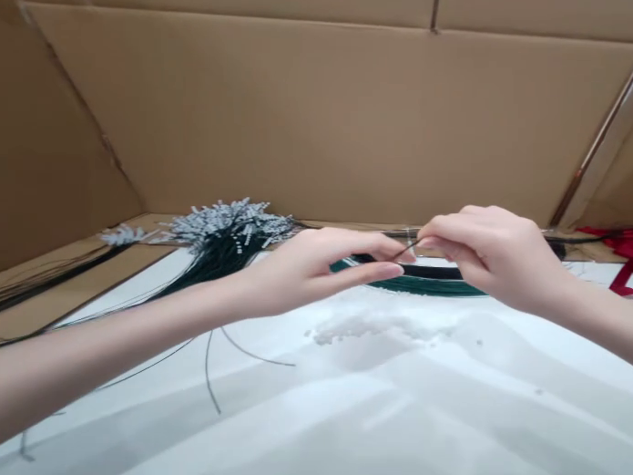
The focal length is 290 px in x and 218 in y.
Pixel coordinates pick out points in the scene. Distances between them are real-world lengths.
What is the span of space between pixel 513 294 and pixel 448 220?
7.5 cm

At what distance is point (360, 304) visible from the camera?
390 mm

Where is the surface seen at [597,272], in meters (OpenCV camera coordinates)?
(0.496, 0.079, 0.404)

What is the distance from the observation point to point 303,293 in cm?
18.7

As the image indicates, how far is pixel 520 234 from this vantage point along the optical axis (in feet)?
0.480

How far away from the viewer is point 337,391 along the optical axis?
263 mm

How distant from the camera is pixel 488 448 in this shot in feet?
0.629

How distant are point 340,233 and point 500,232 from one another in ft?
0.339

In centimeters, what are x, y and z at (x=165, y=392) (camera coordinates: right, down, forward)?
(-13.6, 19.3, 29.7)

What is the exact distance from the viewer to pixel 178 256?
22.60 inches

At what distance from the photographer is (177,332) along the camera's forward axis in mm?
194

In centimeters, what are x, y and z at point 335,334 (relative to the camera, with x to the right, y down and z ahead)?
(2.3, 15.5, 34.0)

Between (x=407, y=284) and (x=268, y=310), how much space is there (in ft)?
0.961

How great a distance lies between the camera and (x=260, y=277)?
0.193 metres

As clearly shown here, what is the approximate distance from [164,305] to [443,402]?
0.256 metres

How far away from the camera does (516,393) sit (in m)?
0.229

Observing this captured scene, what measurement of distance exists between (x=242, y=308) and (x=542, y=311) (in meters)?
0.187
